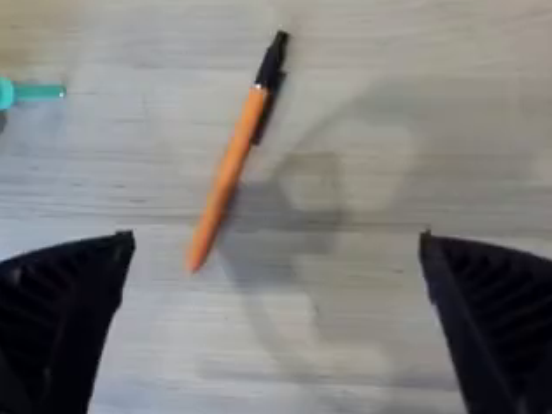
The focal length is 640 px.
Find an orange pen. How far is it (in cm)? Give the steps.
Pixel: (268, 79)
Endpoints: (190, 271), (286, 35)
Size in the image = sqrt((286 - 190)^2 + (271 - 35)^2) = 255 px
Real size ≈ 14.4 cm
Depth = focal length * real size / size in the image = 640 * 14.4 / 255 = 36.1 cm
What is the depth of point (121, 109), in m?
0.375
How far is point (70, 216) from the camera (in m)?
0.382
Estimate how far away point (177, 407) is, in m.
0.383
